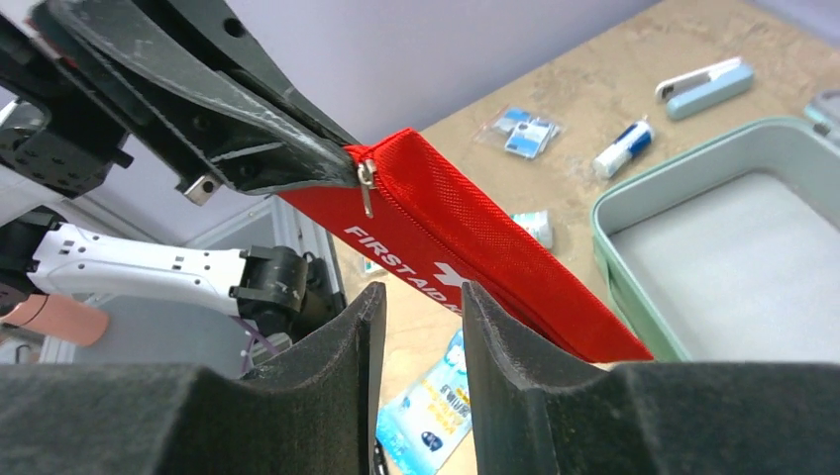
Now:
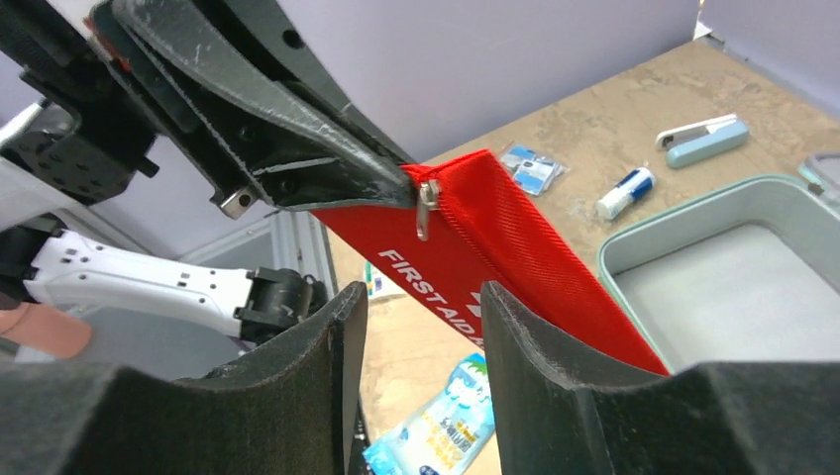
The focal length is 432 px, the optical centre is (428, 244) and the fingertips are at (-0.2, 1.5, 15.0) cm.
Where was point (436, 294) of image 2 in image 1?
[404, 266]
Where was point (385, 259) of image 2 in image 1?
[352, 235]
